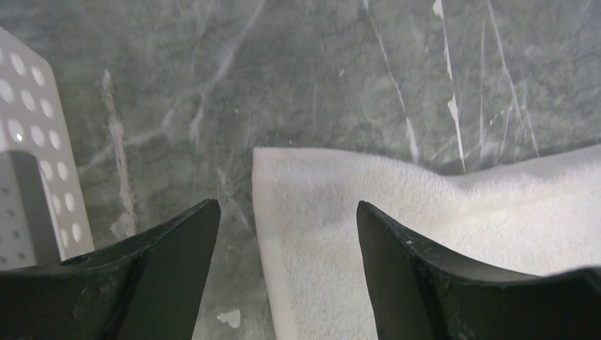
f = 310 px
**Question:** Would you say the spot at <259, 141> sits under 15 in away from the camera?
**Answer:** yes

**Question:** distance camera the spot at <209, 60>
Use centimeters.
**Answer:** 17.9 cm

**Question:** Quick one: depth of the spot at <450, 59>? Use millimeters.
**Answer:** 221 mm

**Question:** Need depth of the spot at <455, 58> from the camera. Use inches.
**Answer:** 8.7 in

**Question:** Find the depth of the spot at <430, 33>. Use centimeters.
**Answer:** 21.6 cm

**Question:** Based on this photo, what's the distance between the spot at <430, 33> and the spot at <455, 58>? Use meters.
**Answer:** 0.026 m

